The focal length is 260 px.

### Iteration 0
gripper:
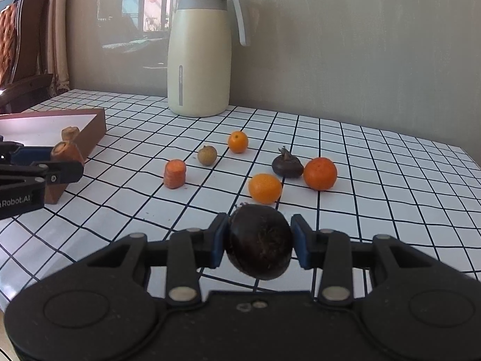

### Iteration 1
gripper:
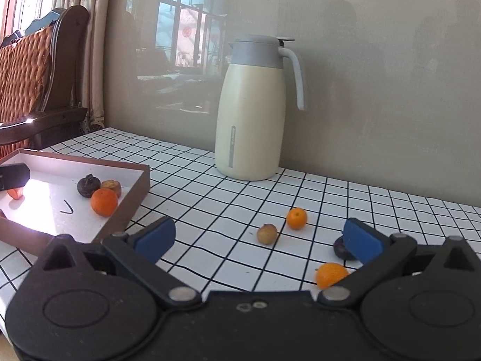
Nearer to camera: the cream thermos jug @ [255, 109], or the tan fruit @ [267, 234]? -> The tan fruit.
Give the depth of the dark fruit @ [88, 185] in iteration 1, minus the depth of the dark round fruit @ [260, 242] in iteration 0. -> 23.7cm.
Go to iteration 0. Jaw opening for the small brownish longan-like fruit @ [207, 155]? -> About 2.9cm.
